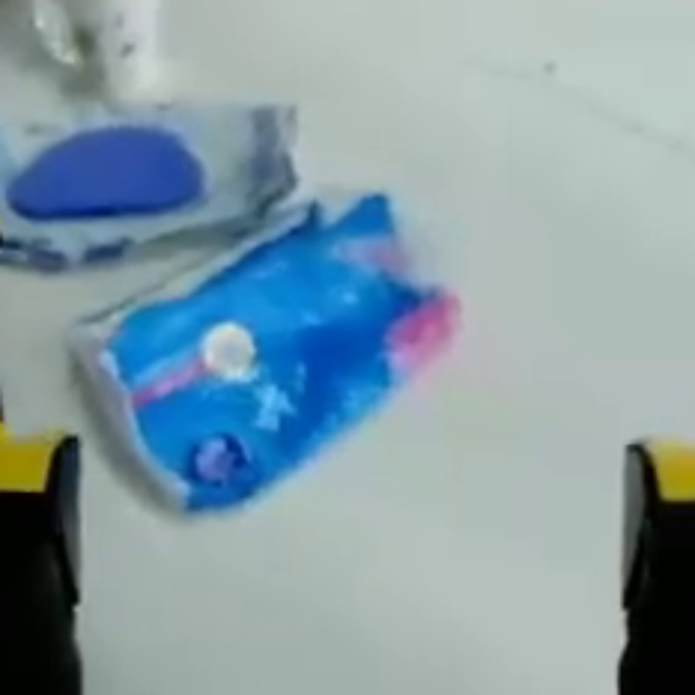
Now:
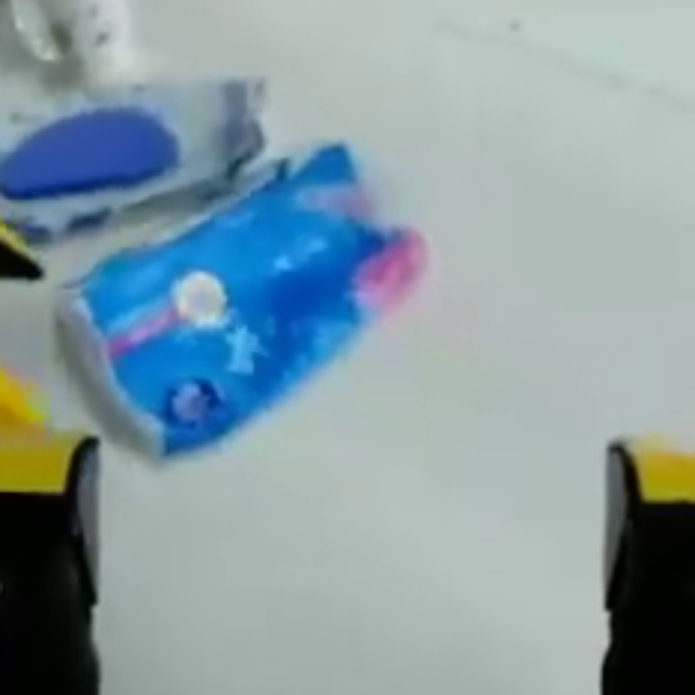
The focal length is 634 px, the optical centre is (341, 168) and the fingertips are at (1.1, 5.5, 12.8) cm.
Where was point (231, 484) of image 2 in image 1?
[257, 543]
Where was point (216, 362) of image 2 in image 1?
[242, 416]
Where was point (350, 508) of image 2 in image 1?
[377, 575]
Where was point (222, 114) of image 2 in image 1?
[250, 144]
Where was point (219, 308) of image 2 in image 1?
[247, 362]
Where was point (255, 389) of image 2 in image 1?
[282, 449]
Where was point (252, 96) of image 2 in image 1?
[282, 126]
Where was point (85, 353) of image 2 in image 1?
[107, 404]
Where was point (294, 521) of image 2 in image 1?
[320, 586]
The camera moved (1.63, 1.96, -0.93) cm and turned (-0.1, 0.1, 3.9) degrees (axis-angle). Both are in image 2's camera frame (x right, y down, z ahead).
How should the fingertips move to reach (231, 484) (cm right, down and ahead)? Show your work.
Match in image 1: (257, 543)
Lens distortion: too large to triangulate
Depth ≈ 19.0 cm
Right of the camera ≈ -3.7 cm
Down from the camera ≈ 10.5 cm
From the fingertips = (right, down, depth) - fingertips = (-3.7, 10.5, 19.0) - (1.1, 5.5, 12.8) = (-4.8, 5.0, 6.2) cm
Between the fingers? no
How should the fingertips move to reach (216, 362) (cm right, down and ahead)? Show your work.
Match in image 1: (242, 416)
Lens distortion: too large to triangulate
Depth ≈ 21.9 cm
Right of the camera ≈ -4.5 cm
Down from the camera ≈ 7.0 cm
From the fingertips = (right, down, depth) - fingertips = (-4.5, 7.0, 21.9) - (1.1, 5.5, 12.8) = (-5.6, 1.5, 9.1) cm
Between the fingers? no
